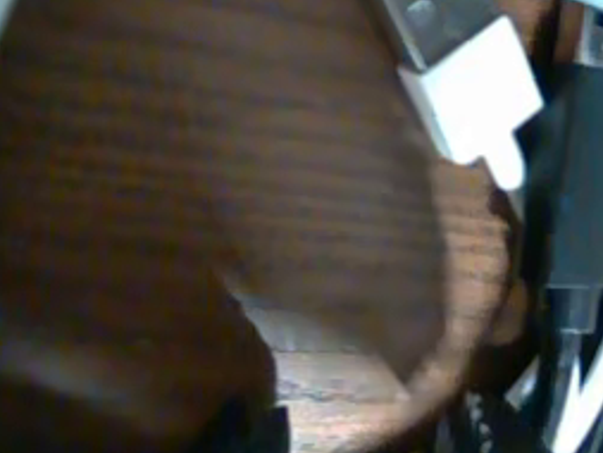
distance from camera to the white USB plug located at (454, 36)?
(a) 43 millimetres (b) 87 millimetres
Answer:
b
From the white USB plug located at (454, 36), how far is the point at (437, 401)?
(a) 31 millimetres (b) 11 millimetres (c) 19 millimetres (d) 51 millimetres
Answer:
d
Tell me the distance from the viewpoint to the point at (594, 323).
(a) 108 millimetres (b) 216 millimetres (c) 54 millimetres (d) 435 millimetres
Answer:
a
Straight-line distance, the point at (342, 175) to the point at (358, 354)?
Answer:
25 millimetres.
For this image, is the camera closer to the point at (170, 270) or not, when compared with the point at (437, 401)?
(a) Yes (b) No
Answer:
a
Distance of the point at (342, 175) from the lens?
(a) 91 millimetres (b) 166 millimetres (c) 50 millimetres (d) 302 millimetres
Answer:
a
